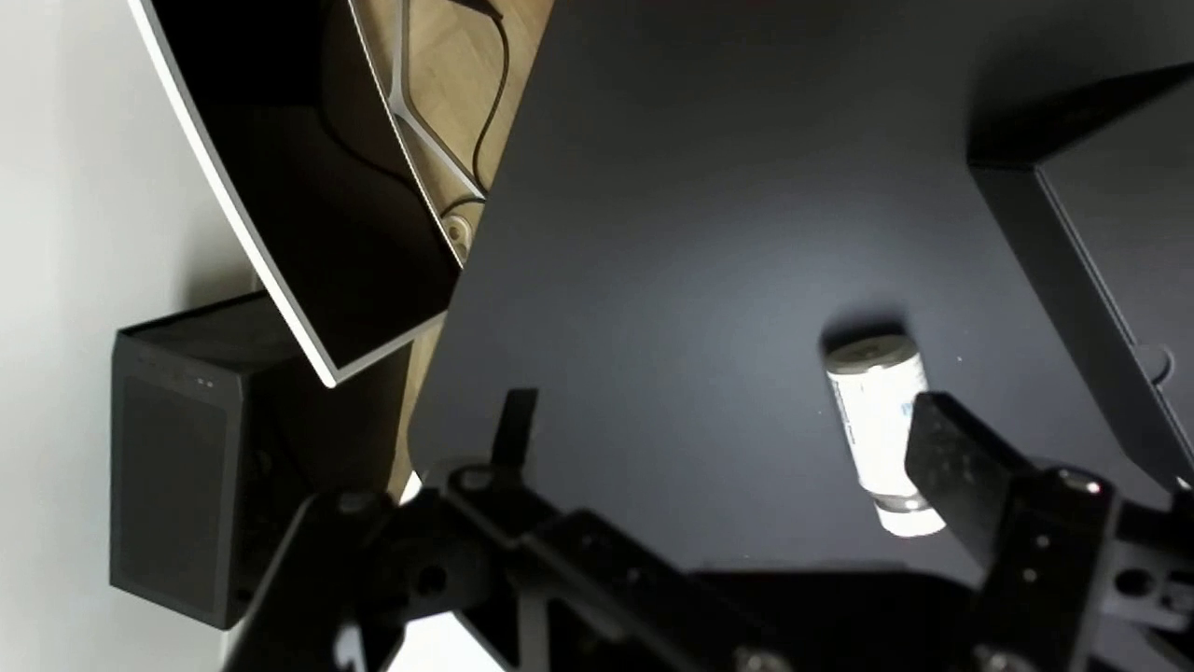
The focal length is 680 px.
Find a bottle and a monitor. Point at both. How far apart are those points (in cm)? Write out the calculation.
Bottle: at (870, 421), depth ≈ 36.5 cm
Monitor: at (309, 169), depth ≈ 99.2 cm
Gap across the image ≈ 63.7 cm
Depth gap = 99.2 - 36.5 = 62.7 cm
Distance = √(gap across the image² + depth gap²) = √(63.7² + 62.7²) = 89.4 cm
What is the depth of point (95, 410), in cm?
101.3
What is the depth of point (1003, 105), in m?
0.361
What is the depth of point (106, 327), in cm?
100.2
